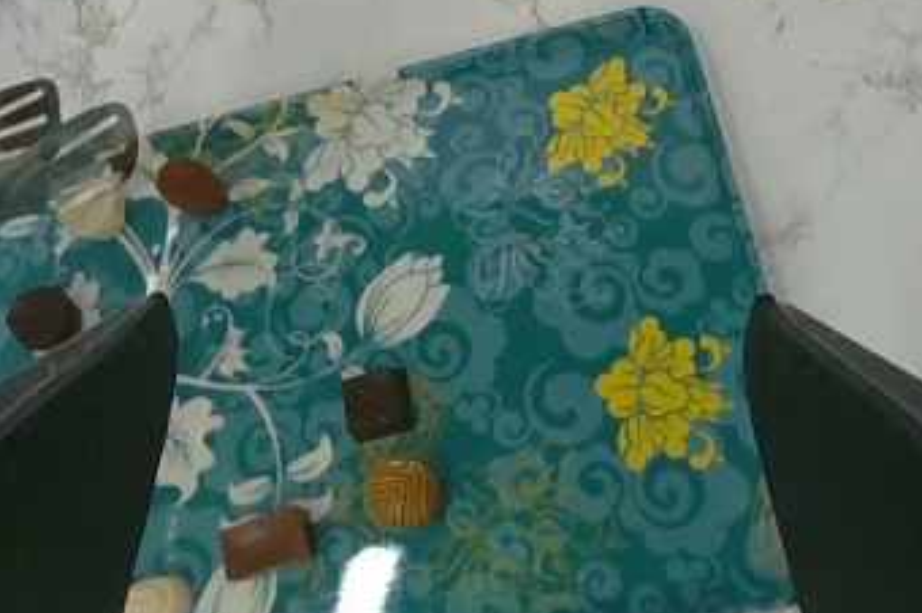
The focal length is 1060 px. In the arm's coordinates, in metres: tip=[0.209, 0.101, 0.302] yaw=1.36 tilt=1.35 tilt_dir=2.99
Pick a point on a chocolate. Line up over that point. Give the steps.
Chocolate: at (264, 543)
Going straight down, the gripper lands at: (656, 574)
Offset right in the image ≈ -0.153 m
Offset up in the image ≈ 0.016 m
Image right, in the arm's axes = (cos(yaw), sin(yaw)) = (cos(1.36), sin(1.36)) = (0.209, 0.978)
Image up, in the arm's axes = (-sin(yaw), cos(yaw)) = (-0.978, 0.209)
Move = offset right × image right + offset up × image up = -0.153 × (0.209, 0.978) + 0.016 × (-0.978, 0.209) = (-0.048, -0.146) m
Target = tip + move = (0.209, 0.101) + (-0.048, -0.146) = (0.161, -0.045) m
Length of the move = √((-0.048)² + (-0.146)²) = 0.154 m
Lined up already (within 0.02 m)? 0.154 ≥ 0.02, so no
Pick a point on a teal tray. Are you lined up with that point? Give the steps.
Teal tray: at (505, 221)
Going straight down, the gripper lands at: (656, 574)
Offset right in the image ≈ -0.053 m
Offset up in the image ≈ 0.152 m
Image right, in the arm's axes = (cos(yaw), sin(yaw)) = (cos(1.36), sin(1.36)) = (0.209, 0.978)
Image up, in the arm's axes = (-sin(yaw), cos(yaw)) = (-0.978, 0.209)
Move = offset right × image right + offset up × image up = -0.053 × (0.209, 0.978) + 0.152 × (-0.978, 0.209) = (-0.160, -0.020) m
Target = tip + move = (0.209, 0.101) + (-0.160, -0.020) = (0.049, 0.081) m
Length of the move = √((-0.160)² + (-0.020)²) = 0.161 m
Lined up (within 0.02 m)? 0.161 ≥ 0.02, so no
